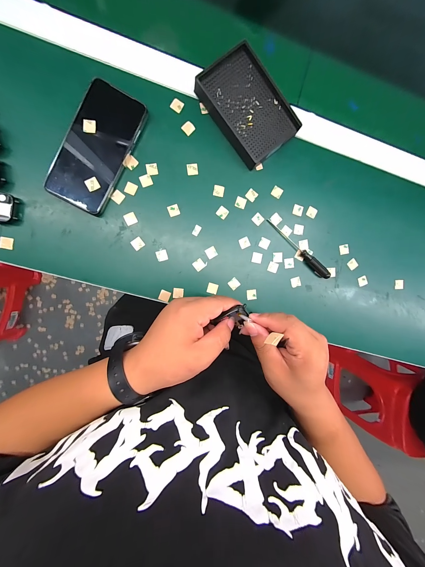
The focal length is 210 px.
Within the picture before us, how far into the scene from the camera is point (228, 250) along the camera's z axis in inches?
12.73

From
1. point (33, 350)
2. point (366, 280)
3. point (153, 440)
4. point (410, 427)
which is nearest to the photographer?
point (153, 440)

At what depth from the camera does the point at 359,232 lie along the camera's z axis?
0.346m

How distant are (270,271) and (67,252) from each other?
302 millimetres

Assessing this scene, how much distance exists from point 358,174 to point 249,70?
22.6 centimetres

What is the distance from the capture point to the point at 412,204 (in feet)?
1.176

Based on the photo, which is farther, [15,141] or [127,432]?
[15,141]

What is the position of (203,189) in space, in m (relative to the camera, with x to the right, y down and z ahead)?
(-0.013, -0.141, 0.314)

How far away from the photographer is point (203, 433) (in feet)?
0.683

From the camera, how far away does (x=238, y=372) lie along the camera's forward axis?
1.028 feet

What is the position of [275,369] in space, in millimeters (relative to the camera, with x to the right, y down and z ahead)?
(70, 96, 234)

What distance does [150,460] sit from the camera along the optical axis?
6.83 inches

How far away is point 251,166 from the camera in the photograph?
31.4 cm

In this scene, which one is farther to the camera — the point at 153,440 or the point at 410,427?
the point at 410,427

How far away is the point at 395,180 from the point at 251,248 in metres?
0.272

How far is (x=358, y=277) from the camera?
35.5cm

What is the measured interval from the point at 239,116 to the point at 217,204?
0.405ft

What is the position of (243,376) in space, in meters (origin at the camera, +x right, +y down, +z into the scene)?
(0.045, 0.137, 0.310)

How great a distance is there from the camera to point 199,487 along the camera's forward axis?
16.4 cm

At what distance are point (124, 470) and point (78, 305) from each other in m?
0.990

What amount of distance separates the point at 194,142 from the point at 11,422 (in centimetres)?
40.6

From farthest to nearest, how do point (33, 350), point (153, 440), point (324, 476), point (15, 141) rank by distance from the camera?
1. point (33, 350)
2. point (15, 141)
3. point (324, 476)
4. point (153, 440)

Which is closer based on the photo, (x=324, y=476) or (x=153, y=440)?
(x=153, y=440)
